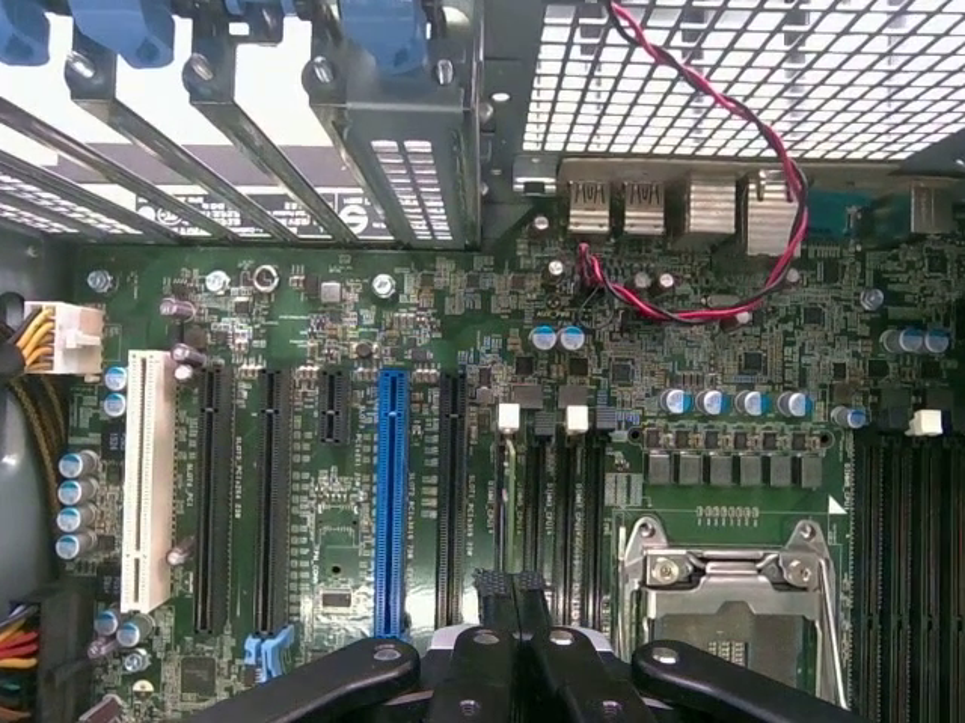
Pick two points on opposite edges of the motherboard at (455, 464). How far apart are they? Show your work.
Real size ≈ 26.7 cm
Edge pixels: (100, 475), (857, 452)
Apparent size = sqrt((857 - 100)^2 + (475 - 452)^2) = 757 px
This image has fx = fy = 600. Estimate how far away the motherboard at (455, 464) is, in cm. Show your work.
Depth = focal length * real size / apparent size = 600 * 26.7 / 757 = 21.2 cm
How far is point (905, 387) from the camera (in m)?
0.208
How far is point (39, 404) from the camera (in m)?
0.199
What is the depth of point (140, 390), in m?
0.195
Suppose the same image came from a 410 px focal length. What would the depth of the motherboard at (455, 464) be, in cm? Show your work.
Depth = focal length * real size / apparent size = 410 * 26.7 / 757 = 14.5 cm
